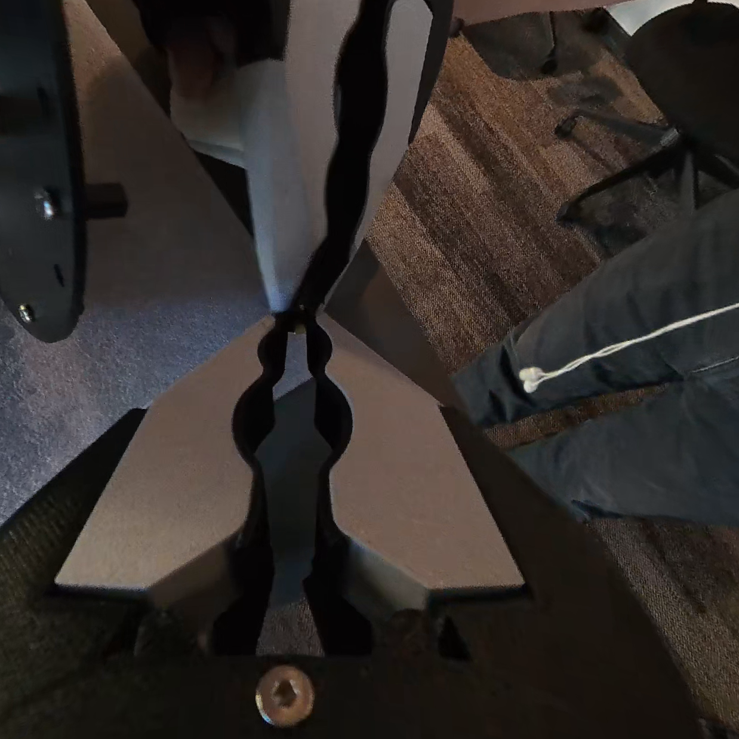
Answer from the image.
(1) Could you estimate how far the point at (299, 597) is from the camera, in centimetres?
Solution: 13.3 cm.
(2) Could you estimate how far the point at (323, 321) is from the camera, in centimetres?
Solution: 12.5 cm.
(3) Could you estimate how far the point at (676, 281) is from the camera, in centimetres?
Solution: 62.3 cm.
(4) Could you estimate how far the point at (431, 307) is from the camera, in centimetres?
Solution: 142.4 cm.
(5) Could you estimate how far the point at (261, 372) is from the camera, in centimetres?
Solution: 10.4 cm.
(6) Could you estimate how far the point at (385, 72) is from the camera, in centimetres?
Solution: 14.1 cm.
